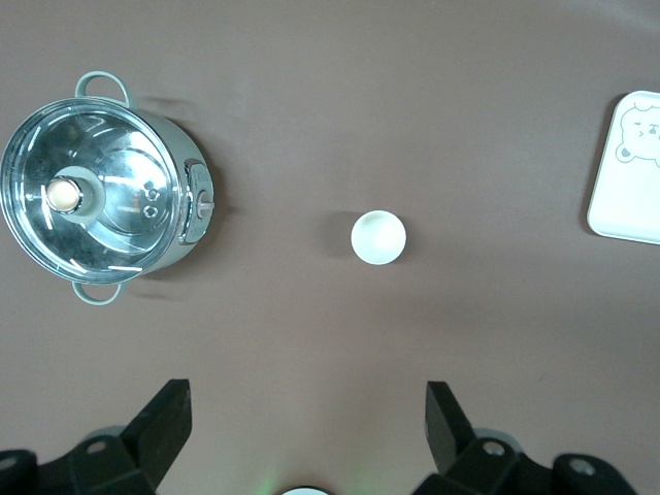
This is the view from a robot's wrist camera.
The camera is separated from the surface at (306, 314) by 67.5 centimetres.
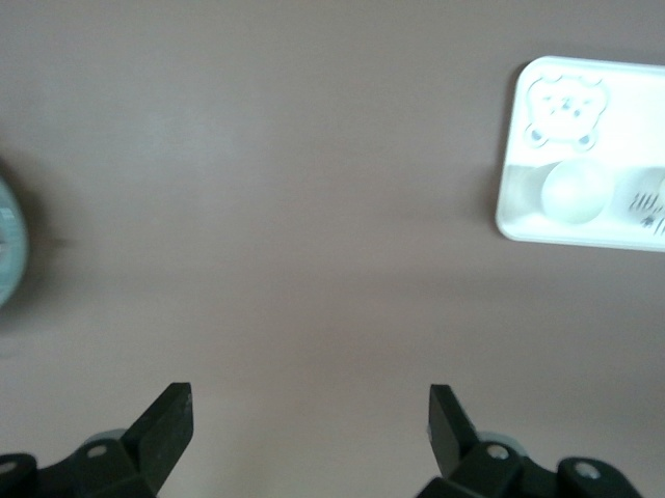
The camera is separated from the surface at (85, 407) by 56.4 centimetres.
